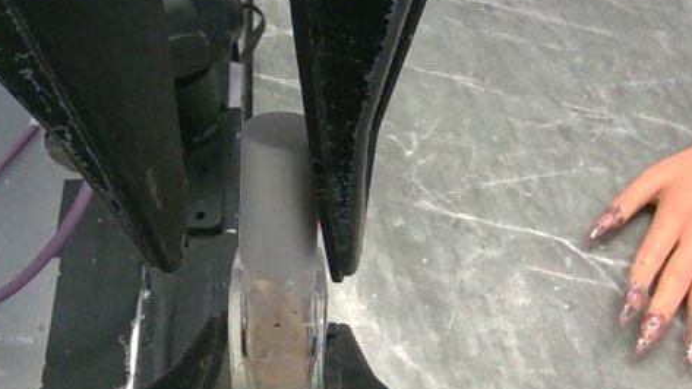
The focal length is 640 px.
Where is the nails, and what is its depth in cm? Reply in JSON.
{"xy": [650, 334], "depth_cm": 39.1}
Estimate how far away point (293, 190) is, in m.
0.119
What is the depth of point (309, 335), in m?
0.131
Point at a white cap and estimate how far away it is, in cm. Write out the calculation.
Position in the image: (277, 179)
Endpoints: (277, 113), (277, 280)
Size in the image = 280 - 113 = 167 px
True size ~ 3.3 cm
Depth = focal length * true size / size in the image = 640 * 3.3 / 167 = 12.6 cm
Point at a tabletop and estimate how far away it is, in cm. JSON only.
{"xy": [525, 98], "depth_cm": 51.2}
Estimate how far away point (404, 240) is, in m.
0.441
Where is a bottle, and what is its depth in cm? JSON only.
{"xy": [277, 369], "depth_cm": 10.9}
